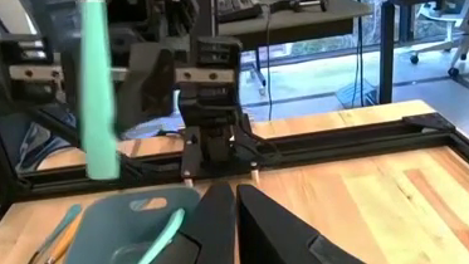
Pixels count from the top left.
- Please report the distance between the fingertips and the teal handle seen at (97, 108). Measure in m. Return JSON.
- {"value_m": 0.151}
